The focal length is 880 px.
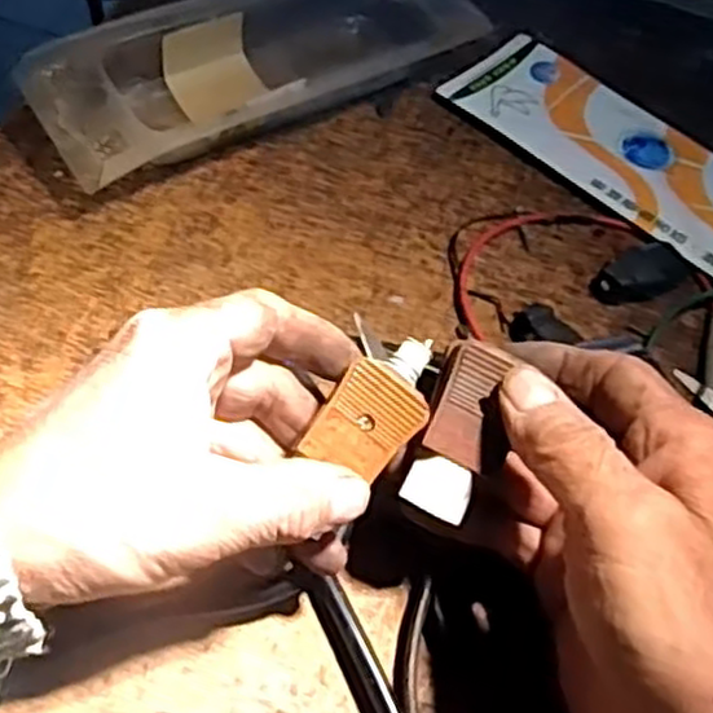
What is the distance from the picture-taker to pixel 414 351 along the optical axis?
31.0 centimetres

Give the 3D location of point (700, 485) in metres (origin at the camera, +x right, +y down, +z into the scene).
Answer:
(0.095, 0.035, 0.265)

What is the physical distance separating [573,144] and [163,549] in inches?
13.40

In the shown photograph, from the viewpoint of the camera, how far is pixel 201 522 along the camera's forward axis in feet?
0.828

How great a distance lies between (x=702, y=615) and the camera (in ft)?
0.802

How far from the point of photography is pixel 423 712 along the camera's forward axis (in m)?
0.315

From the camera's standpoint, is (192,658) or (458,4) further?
(458,4)

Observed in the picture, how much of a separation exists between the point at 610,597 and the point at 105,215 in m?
0.276

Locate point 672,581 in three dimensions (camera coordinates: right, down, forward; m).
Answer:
(0.080, 0.057, 0.247)

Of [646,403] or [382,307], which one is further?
[382,307]

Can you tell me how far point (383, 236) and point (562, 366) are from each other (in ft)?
0.459

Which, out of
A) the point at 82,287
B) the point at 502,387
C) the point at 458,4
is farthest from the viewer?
the point at 458,4

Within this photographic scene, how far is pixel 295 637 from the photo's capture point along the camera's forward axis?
32.1 centimetres

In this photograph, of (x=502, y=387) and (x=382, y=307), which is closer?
(x=502, y=387)

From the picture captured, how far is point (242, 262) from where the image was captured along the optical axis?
40.7 cm

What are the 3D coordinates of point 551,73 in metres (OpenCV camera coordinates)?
(0.113, -0.168, 0.521)

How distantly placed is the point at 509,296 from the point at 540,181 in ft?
0.267

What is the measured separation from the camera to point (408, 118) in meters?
0.482

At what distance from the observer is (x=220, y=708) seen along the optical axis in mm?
303

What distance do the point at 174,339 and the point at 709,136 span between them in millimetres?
366

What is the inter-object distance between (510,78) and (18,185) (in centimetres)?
28.6

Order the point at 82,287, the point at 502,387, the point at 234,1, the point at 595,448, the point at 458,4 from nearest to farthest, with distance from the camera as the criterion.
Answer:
the point at 595,448 < the point at 502,387 < the point at 82,287 < the point at 234,1 < the point at 458,4

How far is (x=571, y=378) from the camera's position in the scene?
0.319 m
